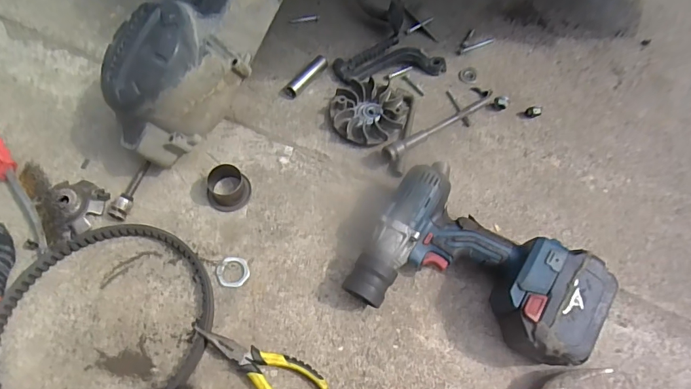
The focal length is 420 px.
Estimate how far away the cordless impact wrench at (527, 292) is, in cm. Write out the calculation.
Edge pixels: (380, 217), (597, 340)
Actual size across the line of sight ≈ 28.7 cm
Size in the image = √((597 − 380)² + (340 − 217)²) = 249 px
Distance from the camera = focal length × actual size / size in the image = 420 × 28.7 / 249 = 48.4 cm
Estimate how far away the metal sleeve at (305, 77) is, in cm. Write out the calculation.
Edge pixels: (286, 95), (325, 57)
Actual size across the line of sight ≈ 8.3 cm
Size in the image = √((325 − 286)² + (95 − 57)²) = 54 px
Distance from the camera = focal length × actual size / size in the image = 420 × 8.3 / 54 = 64.6 cm
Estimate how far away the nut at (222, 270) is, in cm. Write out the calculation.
Edge pixels: (215, 272), (250, 272)
Actual size across the line of sight ≈ 4.3 cm
Size in the image = 250 − 215 = 35 px
Distance from the camera = focal length × actual size / size in the image = 420 × 4.3 / 35 = 51.6 cm
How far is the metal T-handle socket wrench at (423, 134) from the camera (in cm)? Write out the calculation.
Edge pixels: (384, 156), (492, 92)
Actual size across the line of sight ≈ 17.8 cm
Size in the image = √((492 − 384)² + (156 − 92)²) = 126 px
Distance from the camera = focal length × actual size / size in the image = 420 × 17.8 / 126 = 59.3 cm
